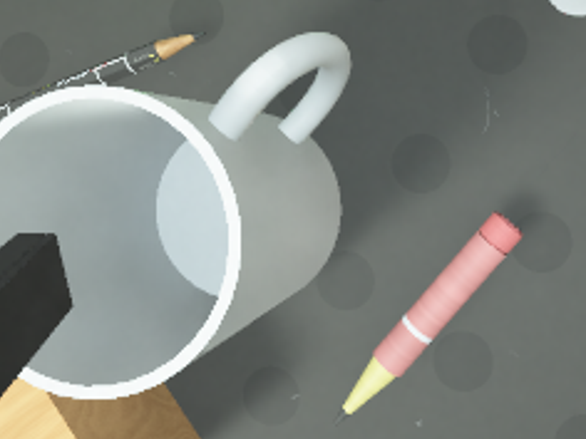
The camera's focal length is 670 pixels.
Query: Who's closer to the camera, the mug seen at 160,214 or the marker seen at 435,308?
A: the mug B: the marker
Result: B: the marker
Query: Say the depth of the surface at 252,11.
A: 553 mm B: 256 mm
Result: B: 256 mm
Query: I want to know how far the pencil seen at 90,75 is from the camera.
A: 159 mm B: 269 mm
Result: B: 269 mm
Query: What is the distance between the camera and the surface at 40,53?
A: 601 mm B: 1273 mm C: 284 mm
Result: C: 284 mm
